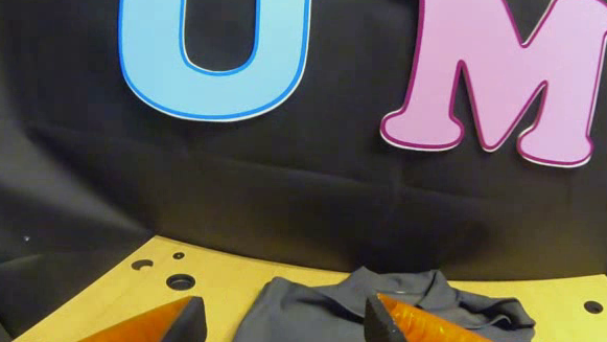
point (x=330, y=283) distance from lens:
0.617 meters.
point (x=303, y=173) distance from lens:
0.505 meters.
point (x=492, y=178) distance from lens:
0.449 meters.
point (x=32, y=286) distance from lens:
0.570 meters.
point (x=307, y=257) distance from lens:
0.632 meters.
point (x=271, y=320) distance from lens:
0.490 meters.
